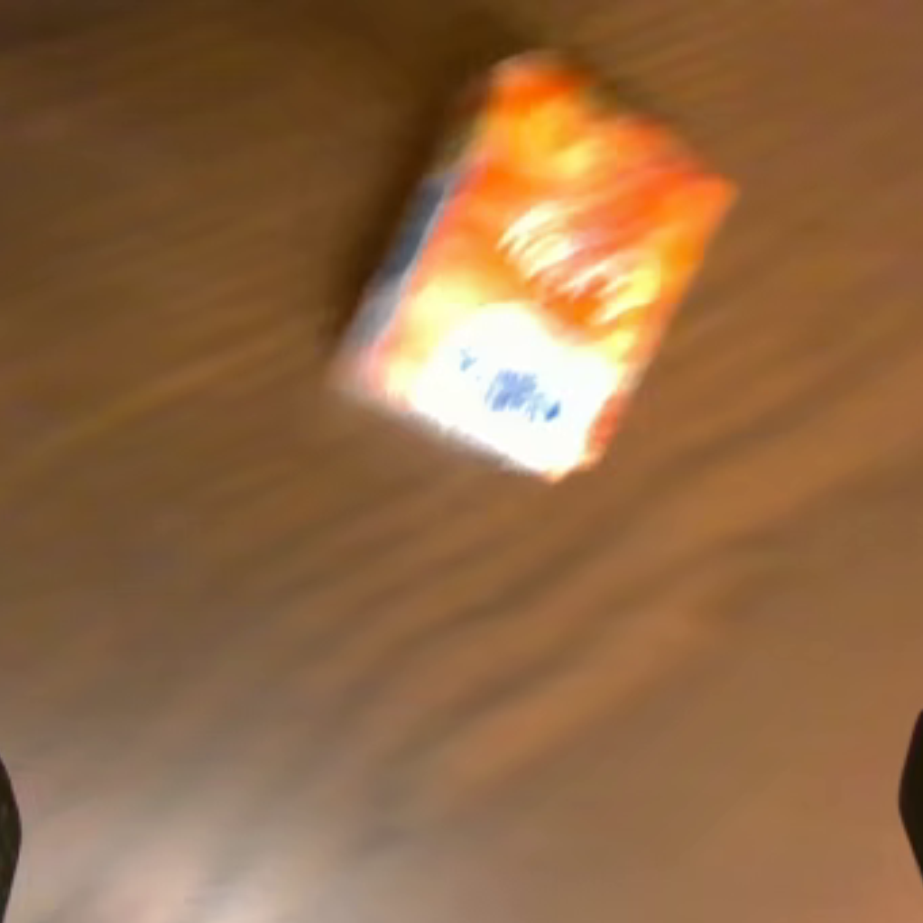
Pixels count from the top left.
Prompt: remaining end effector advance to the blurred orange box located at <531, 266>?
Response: 0.109 m

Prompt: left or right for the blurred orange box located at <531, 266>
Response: Right

